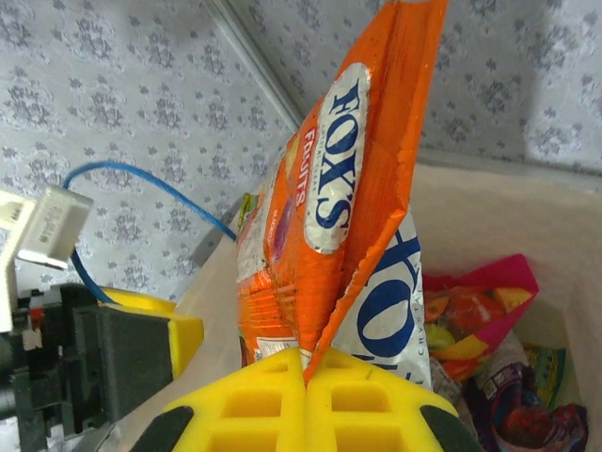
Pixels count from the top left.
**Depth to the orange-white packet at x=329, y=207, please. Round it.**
About 8 centimetres.

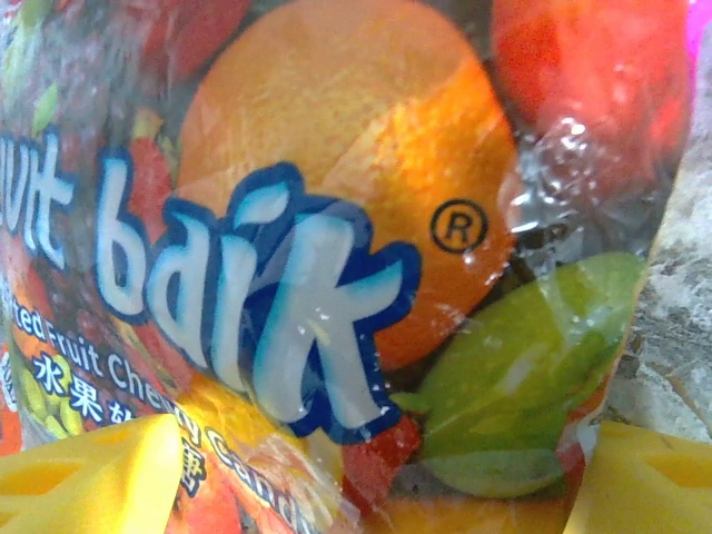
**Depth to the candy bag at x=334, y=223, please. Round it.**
About 6 centimetres.

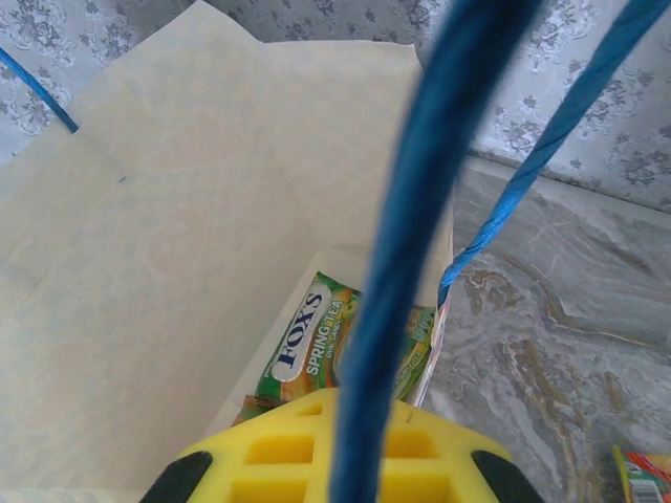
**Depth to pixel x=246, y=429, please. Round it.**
About 7 centimetres.

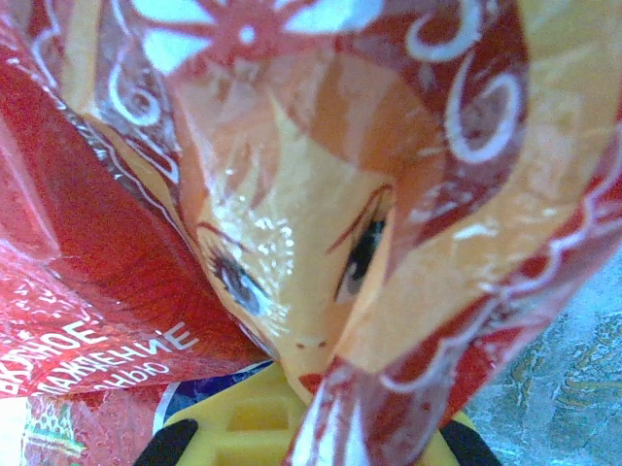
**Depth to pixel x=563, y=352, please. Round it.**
About 10 centimetres.

